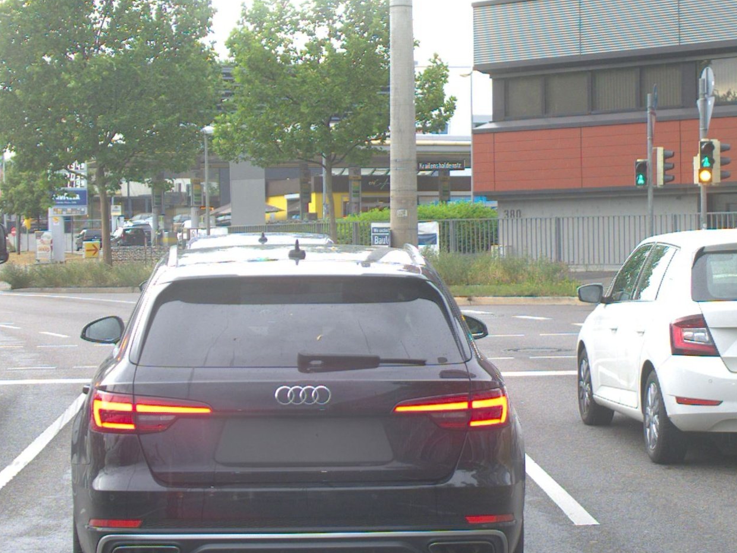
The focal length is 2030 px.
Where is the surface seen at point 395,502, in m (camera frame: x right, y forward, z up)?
(0.09, 7.32, -0.81)

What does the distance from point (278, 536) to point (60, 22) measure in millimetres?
49738

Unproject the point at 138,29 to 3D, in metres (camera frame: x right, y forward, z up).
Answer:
(-6.38, 56.37, 6.79)

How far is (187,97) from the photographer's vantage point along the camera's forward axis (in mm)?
55584

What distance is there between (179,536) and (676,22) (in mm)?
53429

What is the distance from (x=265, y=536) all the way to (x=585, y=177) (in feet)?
181

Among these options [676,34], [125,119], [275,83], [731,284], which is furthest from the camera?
[676,34]

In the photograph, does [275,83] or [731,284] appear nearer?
[731,284]

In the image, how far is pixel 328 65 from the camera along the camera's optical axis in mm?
48483

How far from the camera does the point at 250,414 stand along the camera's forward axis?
7289mm

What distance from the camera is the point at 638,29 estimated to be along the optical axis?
60153 millimetres

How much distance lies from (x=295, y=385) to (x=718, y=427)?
212 inches

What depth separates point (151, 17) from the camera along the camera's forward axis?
56.7 meters

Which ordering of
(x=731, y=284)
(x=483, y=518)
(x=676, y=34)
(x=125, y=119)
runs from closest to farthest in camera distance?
(x=483, y=518) → (x=731, y=284) → (x=125, y=119) → (x=676, y=34)

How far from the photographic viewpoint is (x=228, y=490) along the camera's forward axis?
24.0ft

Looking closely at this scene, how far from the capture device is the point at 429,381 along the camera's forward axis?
7450mm

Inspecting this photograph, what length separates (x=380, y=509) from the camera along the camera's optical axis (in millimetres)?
7303

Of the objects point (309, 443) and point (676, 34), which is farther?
point (676, 34)

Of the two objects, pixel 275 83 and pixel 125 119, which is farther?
pixel 125 119

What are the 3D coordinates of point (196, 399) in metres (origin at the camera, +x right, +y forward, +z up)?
(-0.62, 7.32, -0.44)

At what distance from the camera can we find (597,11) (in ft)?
201

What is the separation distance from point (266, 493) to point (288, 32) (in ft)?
135

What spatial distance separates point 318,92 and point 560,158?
1375 centimetres
